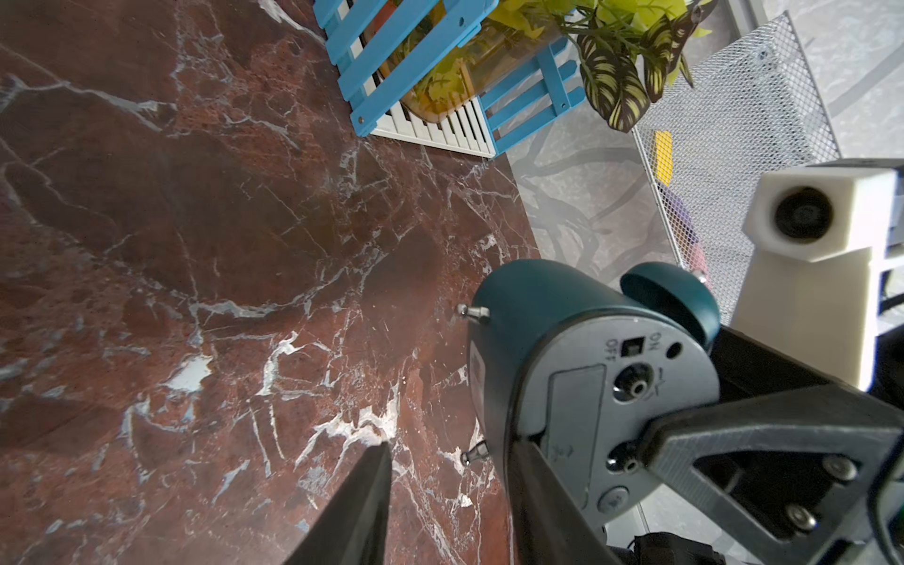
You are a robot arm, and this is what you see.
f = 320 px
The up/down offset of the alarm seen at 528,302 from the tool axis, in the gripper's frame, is thirty-five millimetres up.
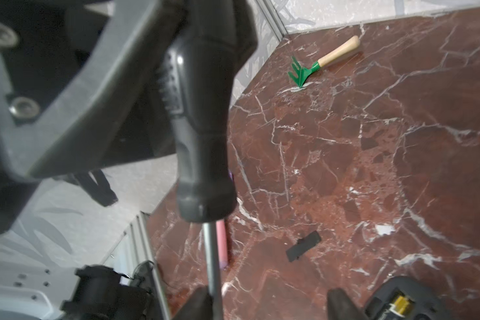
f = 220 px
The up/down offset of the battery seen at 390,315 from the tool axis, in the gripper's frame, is one hundred five millimetres down.
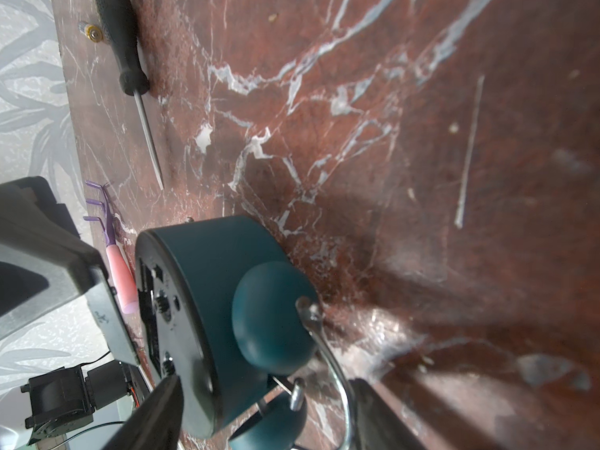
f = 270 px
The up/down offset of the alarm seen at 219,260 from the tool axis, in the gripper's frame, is thirty-three millimetres up.
